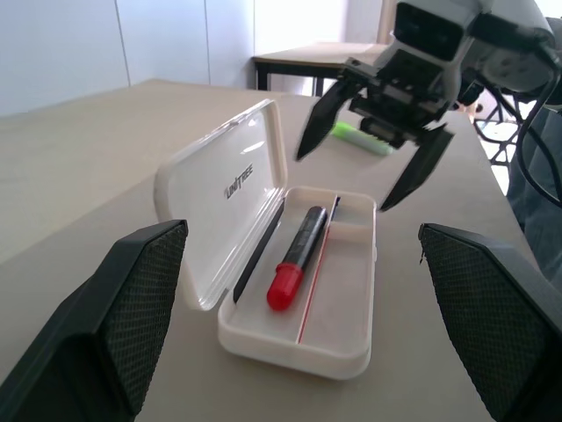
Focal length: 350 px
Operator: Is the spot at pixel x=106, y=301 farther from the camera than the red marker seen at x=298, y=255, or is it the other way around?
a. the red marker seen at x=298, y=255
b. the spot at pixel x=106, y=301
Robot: a. the red marker seen at x=298, y=255
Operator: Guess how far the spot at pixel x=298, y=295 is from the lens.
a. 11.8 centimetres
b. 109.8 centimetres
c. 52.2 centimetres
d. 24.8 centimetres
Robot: d. 24.8 centimetres
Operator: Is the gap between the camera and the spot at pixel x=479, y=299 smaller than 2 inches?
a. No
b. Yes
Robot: a. No
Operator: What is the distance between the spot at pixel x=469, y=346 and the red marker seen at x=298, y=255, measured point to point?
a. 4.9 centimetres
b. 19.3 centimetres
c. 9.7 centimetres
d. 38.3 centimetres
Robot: b. 19.3 centimetres
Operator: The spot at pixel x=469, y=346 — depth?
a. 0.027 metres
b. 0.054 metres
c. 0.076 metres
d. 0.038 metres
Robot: c. 0.076 metres
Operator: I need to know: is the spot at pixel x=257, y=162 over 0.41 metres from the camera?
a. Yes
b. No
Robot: b. No
